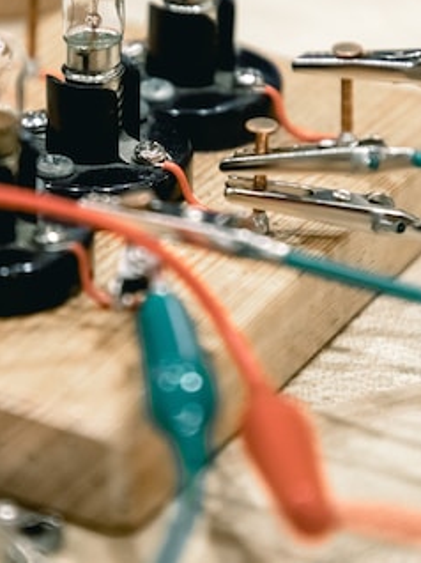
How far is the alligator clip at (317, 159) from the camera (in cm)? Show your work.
Endpoints: (219, 170), (416, 151)
Actual size ≈ 3.1 cm
Size in the image = sqrt((416 - 219)^2 + (170 - 151)^2) = 198 px
Focal length ≈ 2760 px
Depth = focal length * actual size / size in the image = 2760 * 3.1 / 198 = 43.2 cm
